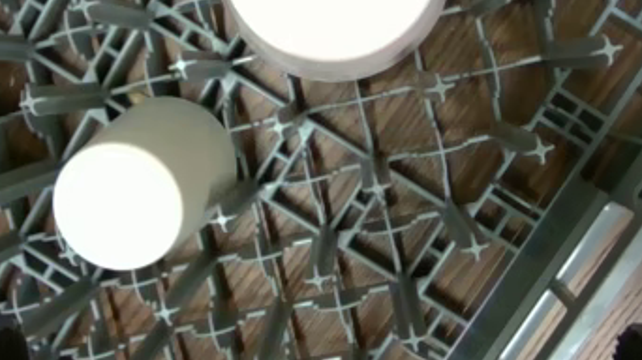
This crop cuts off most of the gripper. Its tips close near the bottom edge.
Compared with the fingertips, the white cup at (143, 180) sits off to the side by 7.5 cm to the left.
In the gripper's forward direction, the gap from the tips to the white cup at (143, 180) measures 15.3 cm.
